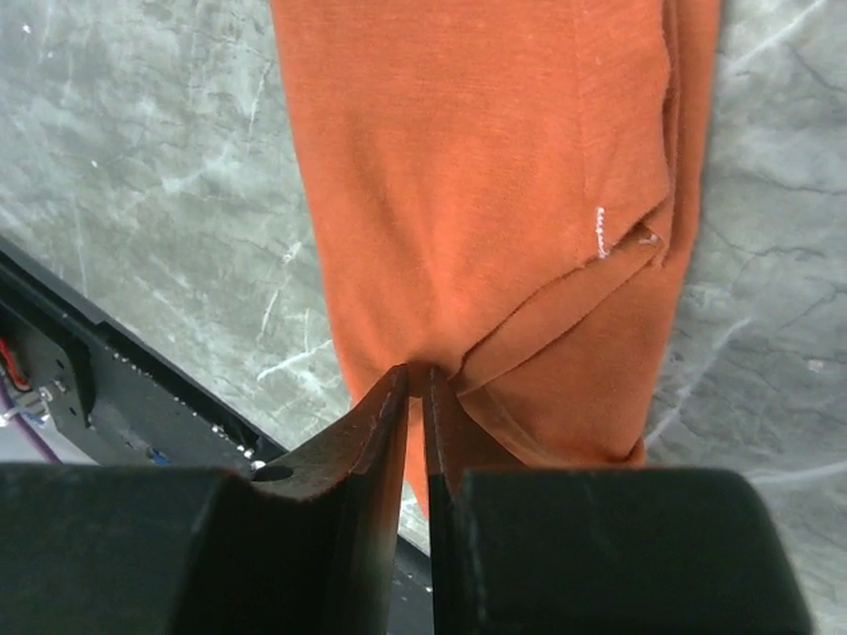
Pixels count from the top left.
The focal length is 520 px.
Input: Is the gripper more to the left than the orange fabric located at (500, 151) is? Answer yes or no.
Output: Yes.
